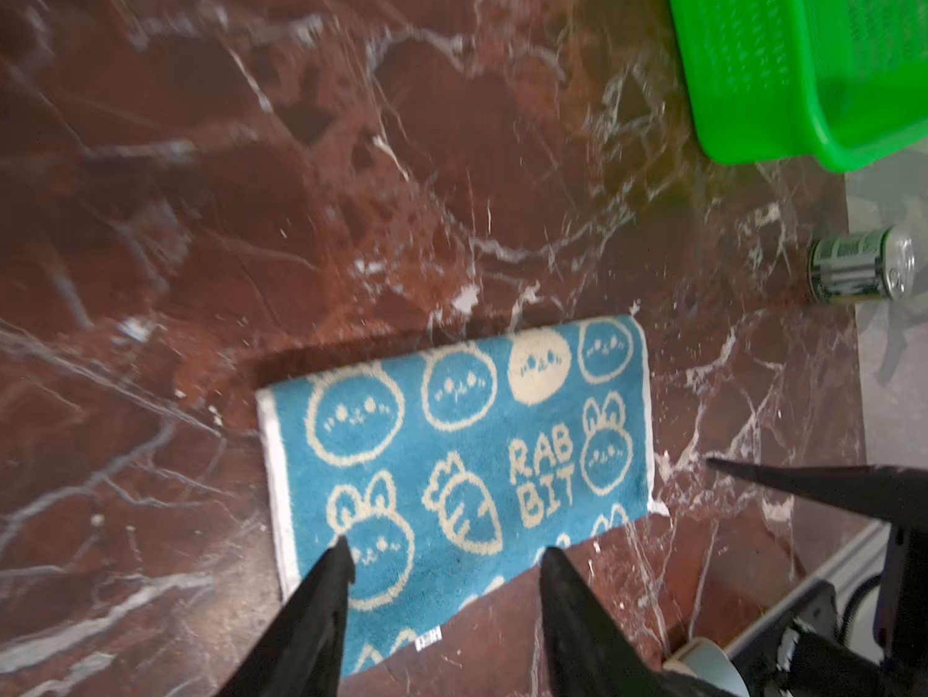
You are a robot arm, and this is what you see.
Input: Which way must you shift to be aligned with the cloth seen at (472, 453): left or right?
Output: Looks like right.
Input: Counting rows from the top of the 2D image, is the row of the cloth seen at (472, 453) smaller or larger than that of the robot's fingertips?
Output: The row number is smaller for the cloth seen at (472, 453).
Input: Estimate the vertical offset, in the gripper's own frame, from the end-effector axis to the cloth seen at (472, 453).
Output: Move the gripper 8.5 cm down.
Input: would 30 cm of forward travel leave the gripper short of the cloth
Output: nope
